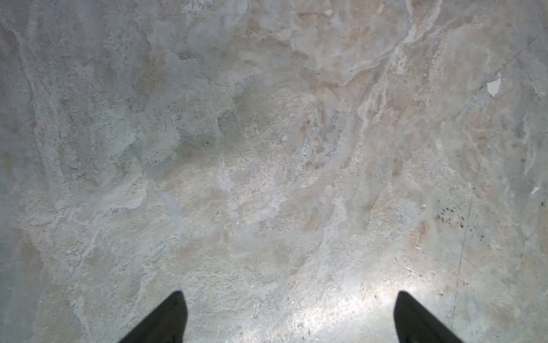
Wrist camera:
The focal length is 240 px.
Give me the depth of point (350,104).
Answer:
approximately 8.9 inches
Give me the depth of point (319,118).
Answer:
approximately 8.8 inches
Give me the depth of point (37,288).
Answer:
approximately 8.1 inches
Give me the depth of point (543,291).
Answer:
approximately 9.3 inches
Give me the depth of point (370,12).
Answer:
approximately 8.9 inches
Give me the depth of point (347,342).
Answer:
approximately 8.7 inches
